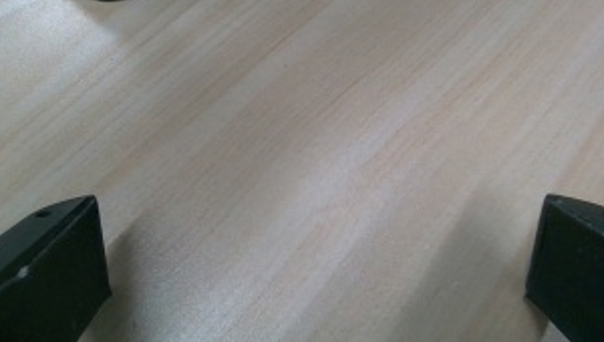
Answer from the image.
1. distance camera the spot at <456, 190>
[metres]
0.11
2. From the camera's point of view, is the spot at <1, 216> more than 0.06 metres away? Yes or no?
Yes.
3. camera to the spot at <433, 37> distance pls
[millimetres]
134
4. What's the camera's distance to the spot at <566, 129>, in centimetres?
12
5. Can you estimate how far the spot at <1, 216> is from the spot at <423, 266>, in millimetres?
101
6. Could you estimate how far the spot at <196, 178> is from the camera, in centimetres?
11
